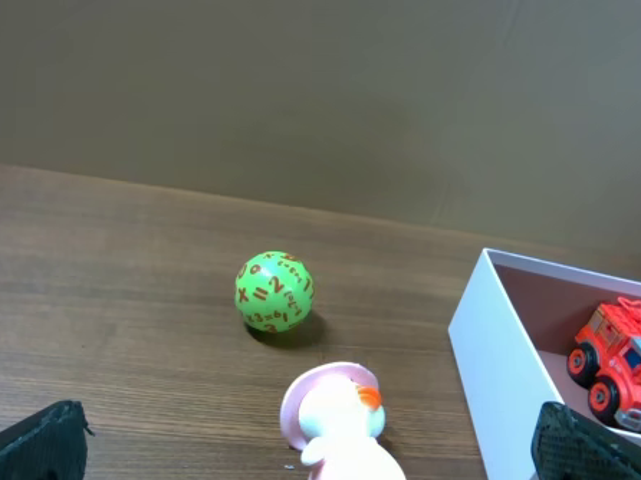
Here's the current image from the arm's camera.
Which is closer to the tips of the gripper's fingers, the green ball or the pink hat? pink hat
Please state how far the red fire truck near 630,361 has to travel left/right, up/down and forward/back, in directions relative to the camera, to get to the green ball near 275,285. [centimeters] 27.1 left; 5.9 up; 0.2 back
